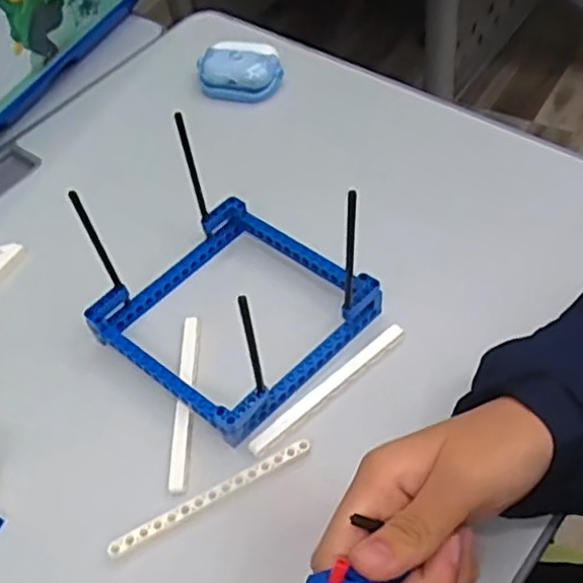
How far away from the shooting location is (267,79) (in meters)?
0.577

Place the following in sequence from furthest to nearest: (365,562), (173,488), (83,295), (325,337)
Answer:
(83,295) > (325,337) > (173,488) > (365,562)

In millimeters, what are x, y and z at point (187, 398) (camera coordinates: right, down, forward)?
(-59, 62, 388)

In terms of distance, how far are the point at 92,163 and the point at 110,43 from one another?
0.152 meters

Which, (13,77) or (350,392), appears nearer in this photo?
(350,392)

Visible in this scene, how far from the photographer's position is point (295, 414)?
389mm

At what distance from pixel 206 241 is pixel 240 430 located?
0.154 metres

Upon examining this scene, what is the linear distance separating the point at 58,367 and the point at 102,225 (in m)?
0.123

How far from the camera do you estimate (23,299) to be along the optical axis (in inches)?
18.47

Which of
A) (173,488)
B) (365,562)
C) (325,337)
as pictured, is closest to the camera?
(365,562)

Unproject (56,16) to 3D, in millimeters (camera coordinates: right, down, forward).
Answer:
(-185, -213, 588)

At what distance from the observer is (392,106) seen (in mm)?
549

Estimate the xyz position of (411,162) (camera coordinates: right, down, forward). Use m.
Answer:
(0.092, -0.096, 0.536)

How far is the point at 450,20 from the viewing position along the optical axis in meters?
1.153

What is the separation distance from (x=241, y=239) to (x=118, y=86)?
20.9 cm

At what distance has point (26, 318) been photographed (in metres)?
0.459

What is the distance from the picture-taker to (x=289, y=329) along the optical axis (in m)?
0.421

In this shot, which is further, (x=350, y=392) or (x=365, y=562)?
(x=350, y=392)

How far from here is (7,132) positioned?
22.98 inches

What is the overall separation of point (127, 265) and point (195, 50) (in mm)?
211

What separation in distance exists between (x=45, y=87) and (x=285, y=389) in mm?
361

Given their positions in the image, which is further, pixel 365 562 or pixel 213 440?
pixel 213 440

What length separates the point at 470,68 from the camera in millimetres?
1306
